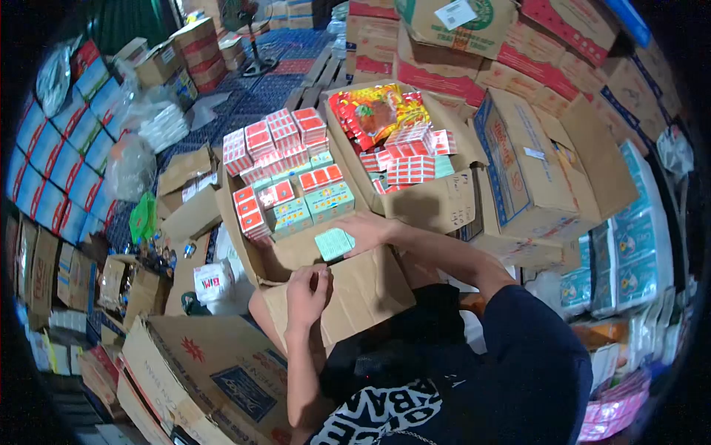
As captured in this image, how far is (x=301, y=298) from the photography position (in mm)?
417

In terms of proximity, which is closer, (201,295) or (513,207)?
(513,207)

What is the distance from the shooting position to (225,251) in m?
0.956

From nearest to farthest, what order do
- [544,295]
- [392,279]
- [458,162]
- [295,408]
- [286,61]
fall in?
[295,408]
[392,279]
[458,162]
[544,295]
[286,61]

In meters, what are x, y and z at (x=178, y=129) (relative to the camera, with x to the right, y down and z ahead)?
(-1.343, -0.705, 1.210)

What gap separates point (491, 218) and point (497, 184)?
11.6 cm

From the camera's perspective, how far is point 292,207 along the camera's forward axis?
25.74 inches

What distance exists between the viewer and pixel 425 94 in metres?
0.713

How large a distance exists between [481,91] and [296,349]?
1.081m

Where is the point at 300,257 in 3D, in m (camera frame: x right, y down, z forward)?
(-0.173, 0.103, 0.674)

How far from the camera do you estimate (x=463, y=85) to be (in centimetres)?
72.3

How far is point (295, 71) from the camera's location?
167.6cm

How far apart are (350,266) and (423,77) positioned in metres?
0.710

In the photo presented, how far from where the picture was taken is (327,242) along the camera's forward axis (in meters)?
0.545

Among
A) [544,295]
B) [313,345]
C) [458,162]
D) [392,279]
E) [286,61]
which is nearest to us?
[313,345]

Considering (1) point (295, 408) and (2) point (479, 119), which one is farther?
(2) point (479, 119)

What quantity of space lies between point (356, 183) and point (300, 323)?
38.5 cm

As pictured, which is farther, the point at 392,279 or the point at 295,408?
the point at 392,279

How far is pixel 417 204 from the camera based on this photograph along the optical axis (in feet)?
1.760

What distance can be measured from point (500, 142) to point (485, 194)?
0.186 meters

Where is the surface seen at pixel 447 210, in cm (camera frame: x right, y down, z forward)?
(23.7, -3.4, 56.7)

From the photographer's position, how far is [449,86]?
728mm

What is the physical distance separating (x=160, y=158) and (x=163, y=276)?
3.449 feet
